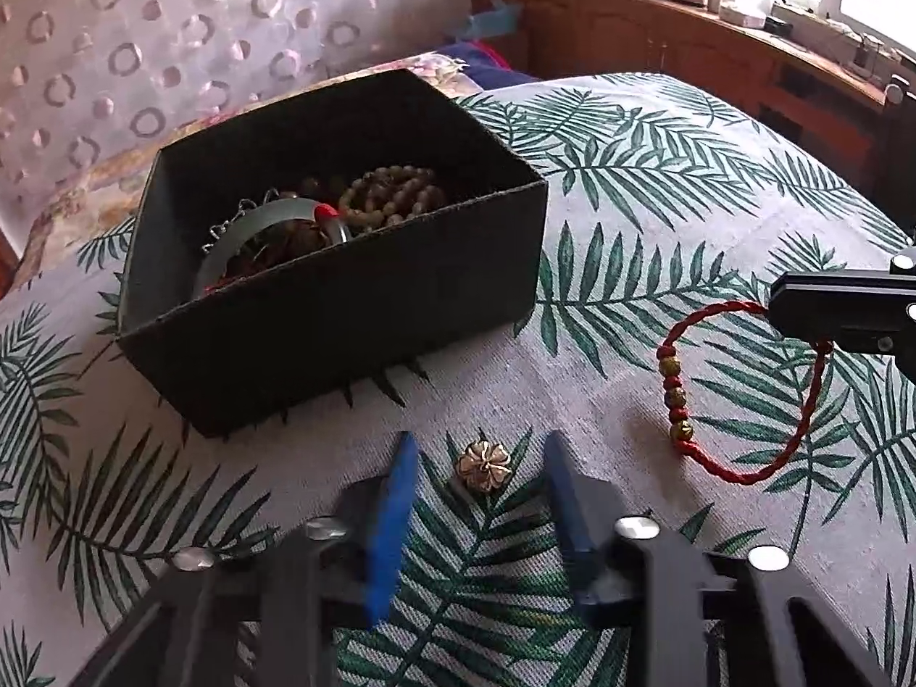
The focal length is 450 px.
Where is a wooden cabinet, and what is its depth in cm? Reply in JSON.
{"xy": [700, 43], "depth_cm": 99.4}
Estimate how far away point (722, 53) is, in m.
0.955
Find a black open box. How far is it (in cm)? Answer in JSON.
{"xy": [352, 290], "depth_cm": 11.4}
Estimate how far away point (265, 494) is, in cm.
12.0
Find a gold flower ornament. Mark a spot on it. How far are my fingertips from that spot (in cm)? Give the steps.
Where the fingertips would meet: pixel (480, 449), depth ≈ 13.1 cm
Gold flower ornament: pixel (484, 467), depth ≈ 12.2 cm
Ahead = object depth − fingertip depth = 12.2 − 13.1 = -0.9 cm
Right of the fingertips ≈ 0.1 cm
Down from the fingertips ≈ 0.3 cm
Straight-line distance = √(ahead² + right² + down²) = √((-0.9)² + 0.1² + 0.3²) = 1.0 cm
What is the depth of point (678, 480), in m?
0.122
